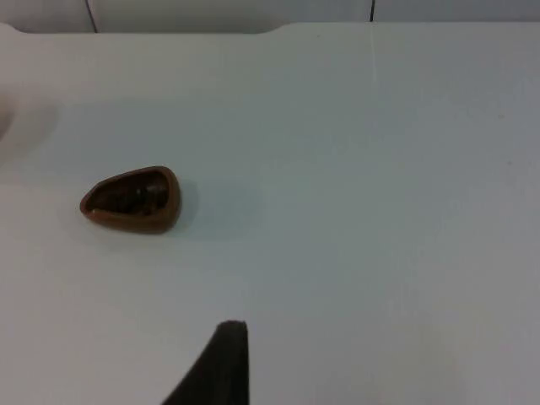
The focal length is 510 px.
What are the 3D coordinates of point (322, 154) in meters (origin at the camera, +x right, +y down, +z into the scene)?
(0.058, -0.068, 0.556)

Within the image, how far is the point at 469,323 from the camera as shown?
42.2cm

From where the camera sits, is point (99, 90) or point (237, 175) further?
point (99, 90)

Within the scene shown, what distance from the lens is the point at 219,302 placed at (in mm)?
443

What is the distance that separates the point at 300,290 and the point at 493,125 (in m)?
0.305

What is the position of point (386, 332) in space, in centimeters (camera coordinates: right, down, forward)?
(9.5, 9.4, 41.9)

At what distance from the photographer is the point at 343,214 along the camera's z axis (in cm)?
50.1

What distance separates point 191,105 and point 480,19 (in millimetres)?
423

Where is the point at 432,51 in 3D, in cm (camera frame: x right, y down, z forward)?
(21.1, -21.4, 67.1)

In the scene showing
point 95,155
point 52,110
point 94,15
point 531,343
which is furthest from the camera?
point 94,15

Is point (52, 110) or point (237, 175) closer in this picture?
point (237, 175)

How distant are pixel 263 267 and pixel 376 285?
3.97 inches

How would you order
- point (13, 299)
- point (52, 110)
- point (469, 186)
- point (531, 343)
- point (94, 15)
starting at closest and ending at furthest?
point (531, 343) → point (13, 299) → point (469, 186) → point (52, 110) → point (94, 15)

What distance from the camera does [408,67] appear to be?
2.135 ft

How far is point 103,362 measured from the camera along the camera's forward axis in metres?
0.413

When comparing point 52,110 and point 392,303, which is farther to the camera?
point 52,110

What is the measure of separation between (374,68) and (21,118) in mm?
433

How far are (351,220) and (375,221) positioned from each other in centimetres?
2.3

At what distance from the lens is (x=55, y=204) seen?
1.717ft

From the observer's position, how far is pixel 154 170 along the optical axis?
20.15 inches

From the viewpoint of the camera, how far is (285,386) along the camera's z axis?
0.394m

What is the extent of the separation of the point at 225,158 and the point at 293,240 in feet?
0.438

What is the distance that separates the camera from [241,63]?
2.201 ft
